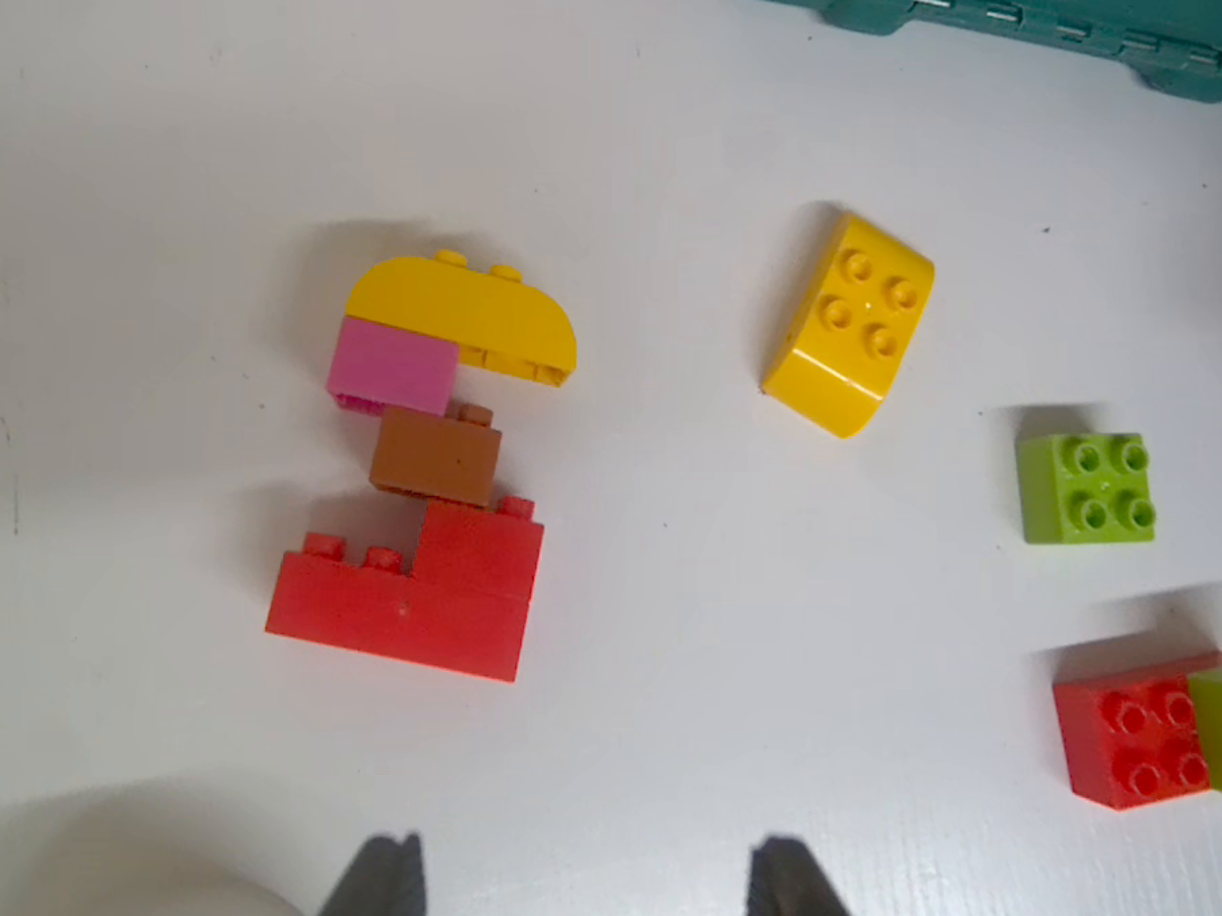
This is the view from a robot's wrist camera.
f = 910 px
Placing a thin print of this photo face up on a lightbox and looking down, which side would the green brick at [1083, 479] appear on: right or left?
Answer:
Right
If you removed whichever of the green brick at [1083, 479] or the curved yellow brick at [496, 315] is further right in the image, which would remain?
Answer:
The curved yellow brick
